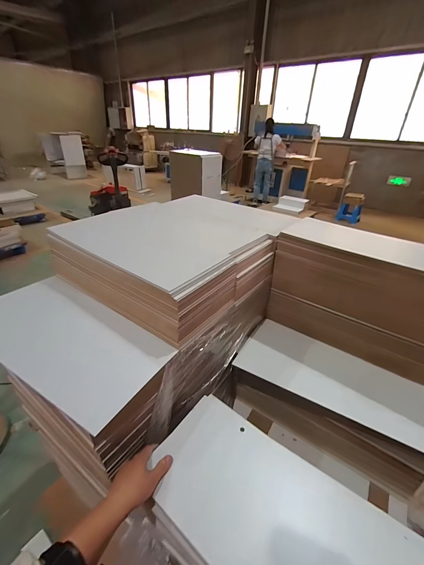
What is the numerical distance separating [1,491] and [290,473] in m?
1.457

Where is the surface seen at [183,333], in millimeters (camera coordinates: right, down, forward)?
(-60, 108, 562)

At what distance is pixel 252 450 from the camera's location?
520mm

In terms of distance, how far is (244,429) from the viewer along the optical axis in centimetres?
54.8

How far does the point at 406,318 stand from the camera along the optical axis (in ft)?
2.296

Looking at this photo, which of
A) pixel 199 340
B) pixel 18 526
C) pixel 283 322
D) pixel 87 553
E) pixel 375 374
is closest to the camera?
pixel 87 553

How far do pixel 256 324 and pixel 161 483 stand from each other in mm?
543

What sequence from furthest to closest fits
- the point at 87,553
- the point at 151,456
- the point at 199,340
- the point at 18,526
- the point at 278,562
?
the point at 18,526 > the point at 199,340 > the point at 151,456 > the point at 278,562 > the point at 87,553

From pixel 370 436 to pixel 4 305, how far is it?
99.9 centimetres

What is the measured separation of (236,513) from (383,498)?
481 mm

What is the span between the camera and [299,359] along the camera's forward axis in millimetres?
808

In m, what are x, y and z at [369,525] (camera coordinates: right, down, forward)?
(0.259, 0.399, 0.432)

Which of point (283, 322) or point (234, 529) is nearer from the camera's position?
point (234, 529)

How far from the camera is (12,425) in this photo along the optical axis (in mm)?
1409

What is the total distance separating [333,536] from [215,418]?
25.9 cm

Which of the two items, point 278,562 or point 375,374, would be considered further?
point 375,374

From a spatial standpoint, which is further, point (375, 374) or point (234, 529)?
point (375, 374)

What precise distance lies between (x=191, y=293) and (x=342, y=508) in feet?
1.509

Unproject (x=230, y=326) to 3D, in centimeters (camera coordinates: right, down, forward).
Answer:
(5.2, 12.2, 72.8)

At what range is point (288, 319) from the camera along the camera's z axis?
2.971 feet

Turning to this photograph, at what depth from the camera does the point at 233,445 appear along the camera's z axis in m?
0.528

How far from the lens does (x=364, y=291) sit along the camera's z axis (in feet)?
2.502

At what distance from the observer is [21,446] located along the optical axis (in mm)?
1354
